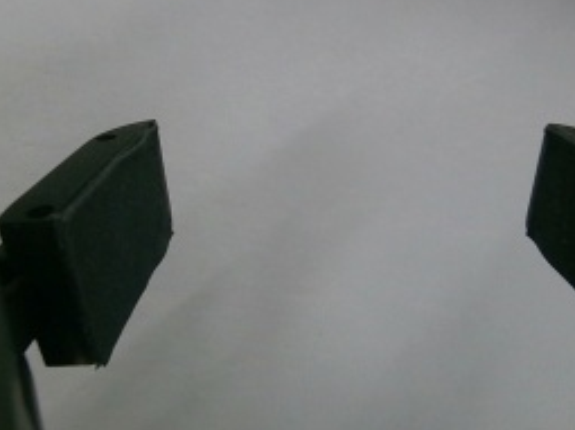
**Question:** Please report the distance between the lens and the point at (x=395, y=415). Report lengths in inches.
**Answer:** The camera sees the point at (x=395, y=415) at a depth of 6.0 in.

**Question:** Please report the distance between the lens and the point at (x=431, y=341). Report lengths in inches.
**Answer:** The camera sees the point at (x=431, y=341) at a depth of 6.4 in.

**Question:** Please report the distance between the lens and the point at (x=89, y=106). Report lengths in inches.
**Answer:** The camera sees the point at (x=89, y=106) at a depth of 6.7 in.

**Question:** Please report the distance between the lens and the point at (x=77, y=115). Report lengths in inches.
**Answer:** The camera sees the point at (x=77, y=115) at a depth of 6.7 in.

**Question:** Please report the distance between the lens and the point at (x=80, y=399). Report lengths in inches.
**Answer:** The camera sees the point at (x=80, y=399) at a depth of 5.5 in.

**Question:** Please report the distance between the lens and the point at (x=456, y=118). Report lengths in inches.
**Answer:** The camera sees the point at (x=456, y=118) at a depth of 7.8 in.

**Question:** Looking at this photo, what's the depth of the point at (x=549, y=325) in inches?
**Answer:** The point at (x=549, y=325) appears at a camera distance of 6.8 in.

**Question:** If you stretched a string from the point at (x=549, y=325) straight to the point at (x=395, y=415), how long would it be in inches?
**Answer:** Measured point to point, the point at (x=549, y=325) and the point at (x=395, y=415) are 2.7 in apart.

